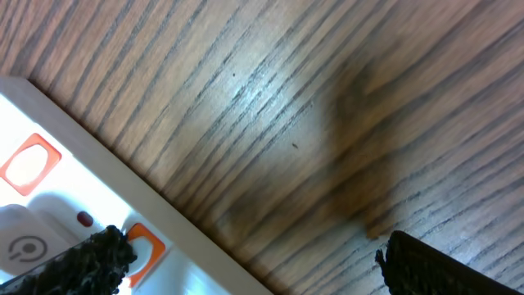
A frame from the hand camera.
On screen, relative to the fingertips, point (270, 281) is lower.
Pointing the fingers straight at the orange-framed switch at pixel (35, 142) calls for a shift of 8.7 cm left and 3.0 cm up.
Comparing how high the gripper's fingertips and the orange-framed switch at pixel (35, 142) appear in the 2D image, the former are lower.
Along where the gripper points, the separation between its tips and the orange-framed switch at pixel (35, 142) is 2.2 cm.
